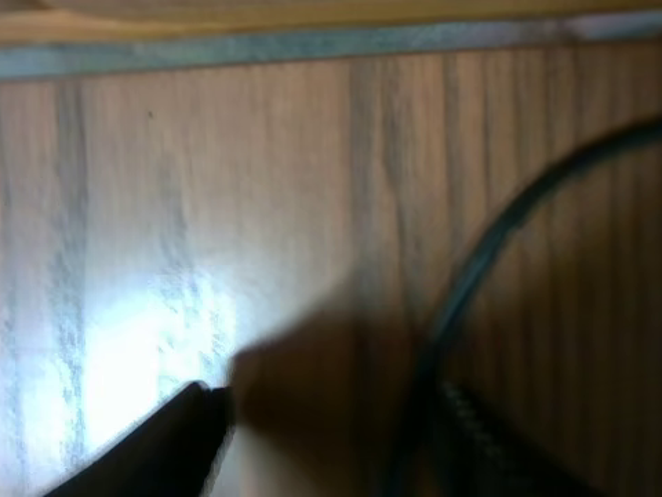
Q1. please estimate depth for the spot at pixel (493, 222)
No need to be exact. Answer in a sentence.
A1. It's roughly 4 inches from the lens.

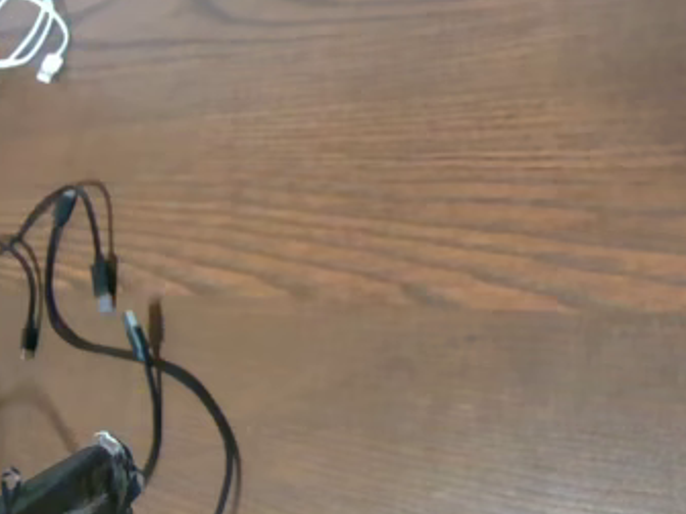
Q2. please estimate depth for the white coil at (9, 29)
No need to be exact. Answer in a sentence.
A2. It's roughly 29 inches from the lens.

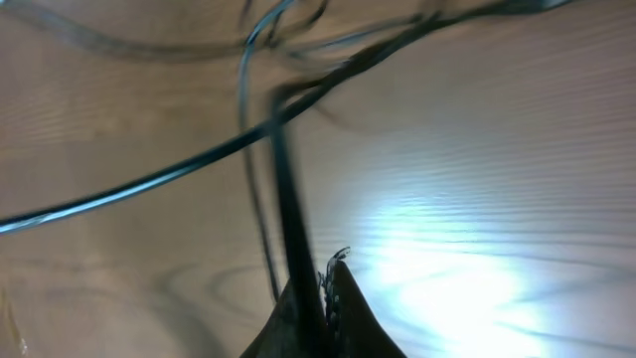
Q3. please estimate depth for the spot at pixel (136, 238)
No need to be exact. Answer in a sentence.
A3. It's roughly 17 inches from the lens.

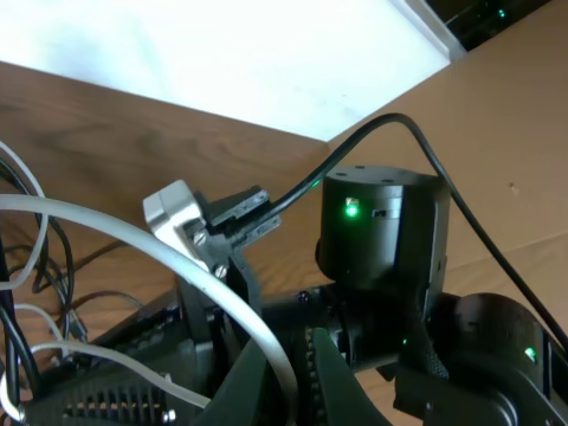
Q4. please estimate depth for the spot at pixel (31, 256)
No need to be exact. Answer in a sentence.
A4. It's roughly 16 inches from the lens.

